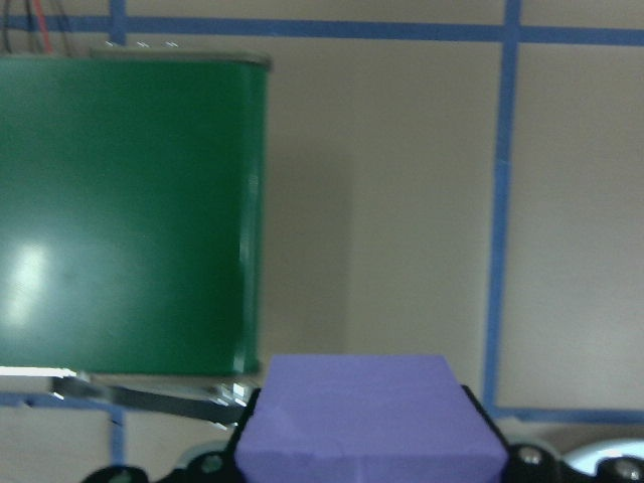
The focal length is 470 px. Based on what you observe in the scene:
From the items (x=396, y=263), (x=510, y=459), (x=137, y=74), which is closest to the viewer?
(x=510, y=459)

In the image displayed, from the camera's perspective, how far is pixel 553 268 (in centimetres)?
29.4

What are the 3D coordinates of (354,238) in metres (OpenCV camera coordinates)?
(0.018, -0.001, 0.290)

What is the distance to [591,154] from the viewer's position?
28.7 centimetres

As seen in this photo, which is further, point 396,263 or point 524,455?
point 396,263

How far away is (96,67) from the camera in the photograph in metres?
0.209

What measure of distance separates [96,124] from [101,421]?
19.7 cm

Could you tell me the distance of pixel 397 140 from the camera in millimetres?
285

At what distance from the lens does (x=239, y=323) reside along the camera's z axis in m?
0.223

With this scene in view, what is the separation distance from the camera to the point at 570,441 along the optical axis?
30.4cm

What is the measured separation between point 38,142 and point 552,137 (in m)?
0.281

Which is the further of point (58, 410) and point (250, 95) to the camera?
point (58, 410)

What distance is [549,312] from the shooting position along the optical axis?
297 millimetres

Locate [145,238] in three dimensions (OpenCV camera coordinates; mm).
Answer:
(-85, -1, 219)

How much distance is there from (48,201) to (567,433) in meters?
0.333

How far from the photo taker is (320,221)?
0.289 metres

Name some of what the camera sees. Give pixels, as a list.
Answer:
- purple block (372, 417)

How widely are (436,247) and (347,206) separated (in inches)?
2.40
